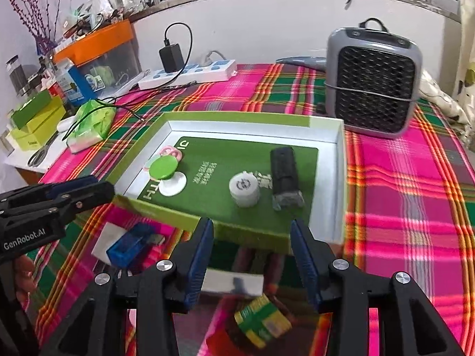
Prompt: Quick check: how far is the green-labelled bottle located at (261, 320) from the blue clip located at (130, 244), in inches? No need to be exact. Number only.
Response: 5

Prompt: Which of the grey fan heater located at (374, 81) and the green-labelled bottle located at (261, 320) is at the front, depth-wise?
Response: green-labelled bottle

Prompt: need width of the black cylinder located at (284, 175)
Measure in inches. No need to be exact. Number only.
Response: 1

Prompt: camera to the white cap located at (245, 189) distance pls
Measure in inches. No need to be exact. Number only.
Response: 8

